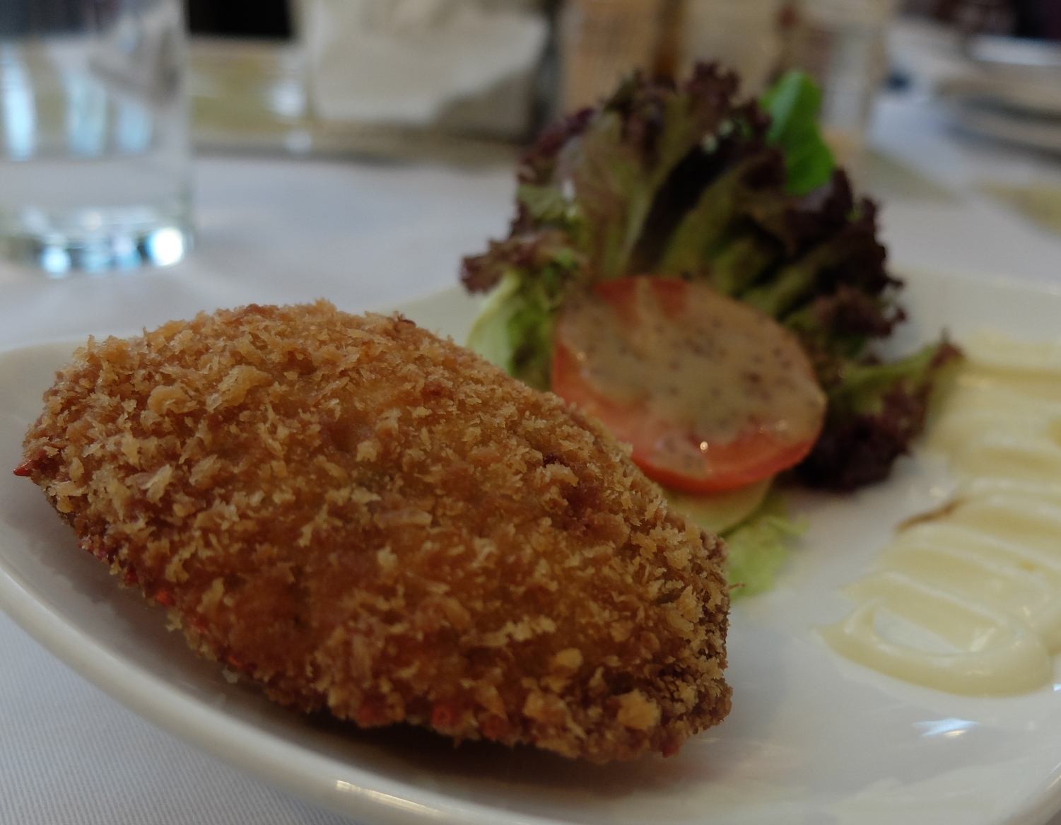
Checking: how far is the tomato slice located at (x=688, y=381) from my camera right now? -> Roughly 284 mm from the viewpoint.
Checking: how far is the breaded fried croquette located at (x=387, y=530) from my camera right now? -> Roughly 201 mm from the viewpoint.
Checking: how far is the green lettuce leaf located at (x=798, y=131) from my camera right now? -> Roughly 331 mm from the viewpoint.
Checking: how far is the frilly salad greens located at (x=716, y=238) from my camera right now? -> Roughly 314 mm from the viewpoint.
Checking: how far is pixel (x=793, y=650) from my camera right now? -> Roughly 232 mm from the viewpoint.
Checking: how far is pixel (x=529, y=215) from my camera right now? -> Roughly 307 mm from the viewpoint.
